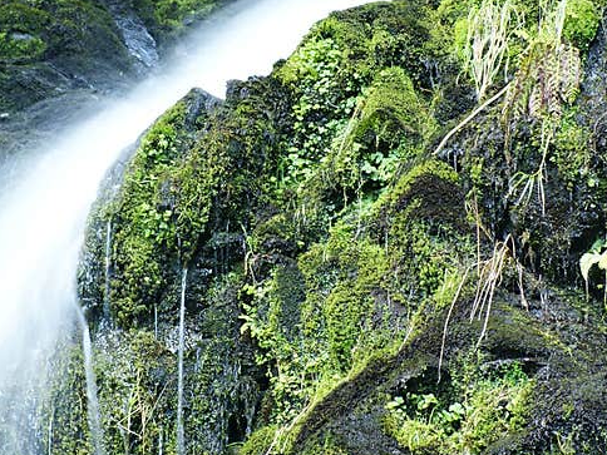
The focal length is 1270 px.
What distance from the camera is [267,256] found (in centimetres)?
835

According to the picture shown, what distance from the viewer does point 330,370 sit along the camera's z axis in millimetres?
7557

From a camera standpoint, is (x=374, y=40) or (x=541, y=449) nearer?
(x=541, y=449)

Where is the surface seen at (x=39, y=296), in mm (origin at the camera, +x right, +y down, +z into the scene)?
(-1887, 492, 9039)

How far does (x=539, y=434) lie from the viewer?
6601 mm

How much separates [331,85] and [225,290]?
182 cm

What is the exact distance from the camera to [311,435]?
275 inches

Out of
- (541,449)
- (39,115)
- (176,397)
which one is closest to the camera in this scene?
(541,449)

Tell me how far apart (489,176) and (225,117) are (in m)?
2.25

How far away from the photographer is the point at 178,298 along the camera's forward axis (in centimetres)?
840

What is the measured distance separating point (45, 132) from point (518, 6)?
481 centimetres

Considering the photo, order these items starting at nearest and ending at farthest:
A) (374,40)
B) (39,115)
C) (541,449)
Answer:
(541,449) → (374,40) → (39,115)

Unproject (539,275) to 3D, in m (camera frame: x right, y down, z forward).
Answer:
(1.35, 0.27, 7.34)

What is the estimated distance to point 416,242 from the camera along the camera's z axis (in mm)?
7733

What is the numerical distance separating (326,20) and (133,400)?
336 cm

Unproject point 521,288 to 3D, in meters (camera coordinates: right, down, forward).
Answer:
(1.23, 0.35, 7.25)

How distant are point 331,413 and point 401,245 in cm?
124

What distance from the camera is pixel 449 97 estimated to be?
8.64m

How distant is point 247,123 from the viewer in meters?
8.94

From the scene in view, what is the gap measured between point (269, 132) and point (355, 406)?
2.64m

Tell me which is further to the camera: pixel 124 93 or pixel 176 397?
pixel 124 93

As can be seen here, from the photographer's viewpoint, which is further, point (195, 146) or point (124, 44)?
point (124, 44)

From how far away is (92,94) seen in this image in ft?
41.2
